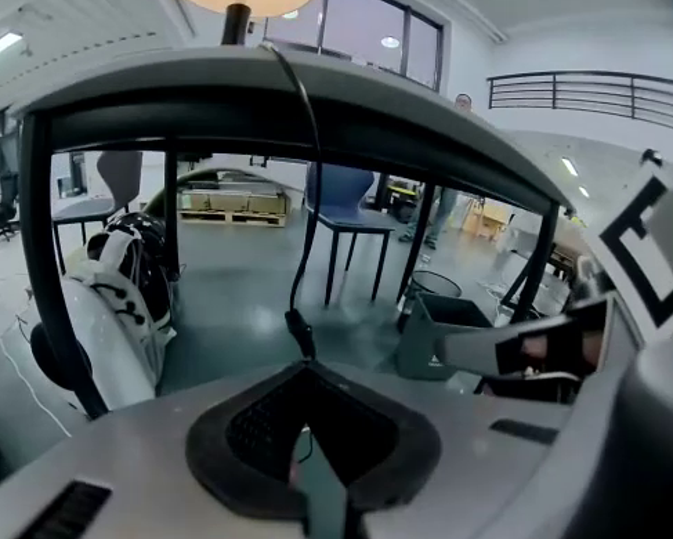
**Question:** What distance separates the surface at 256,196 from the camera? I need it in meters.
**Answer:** The depth is 1.953 m.

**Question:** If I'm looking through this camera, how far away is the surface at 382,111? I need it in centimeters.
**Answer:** Its depth is about 16.6 cm.

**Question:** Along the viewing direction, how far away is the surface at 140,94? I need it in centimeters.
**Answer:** The surface at 140,94 sits about 9.3 cm away.

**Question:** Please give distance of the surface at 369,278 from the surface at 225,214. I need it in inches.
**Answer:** roughly 61.7 in

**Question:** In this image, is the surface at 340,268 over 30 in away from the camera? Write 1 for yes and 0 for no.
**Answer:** 1

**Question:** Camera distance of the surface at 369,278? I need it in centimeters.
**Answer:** Its depth is about 146.4 cm.

